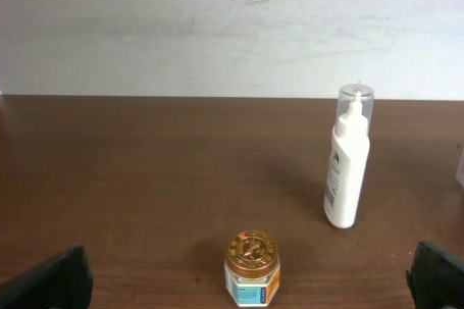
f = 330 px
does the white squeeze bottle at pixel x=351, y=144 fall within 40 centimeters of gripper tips yes
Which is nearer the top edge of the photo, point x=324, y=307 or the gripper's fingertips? the gripper's fingertips
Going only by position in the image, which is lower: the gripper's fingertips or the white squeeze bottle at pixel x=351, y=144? the gripper's fingertips
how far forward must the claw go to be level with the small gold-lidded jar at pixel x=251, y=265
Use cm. 11.1 centimeters
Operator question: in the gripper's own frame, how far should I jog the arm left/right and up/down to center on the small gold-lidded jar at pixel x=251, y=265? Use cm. 0.3 centimeters to the left, then 11.8 centimeters down
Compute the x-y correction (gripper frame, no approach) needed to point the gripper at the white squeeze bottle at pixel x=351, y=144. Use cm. 8.5 centimeters to the right, then 5.7 centimeters down
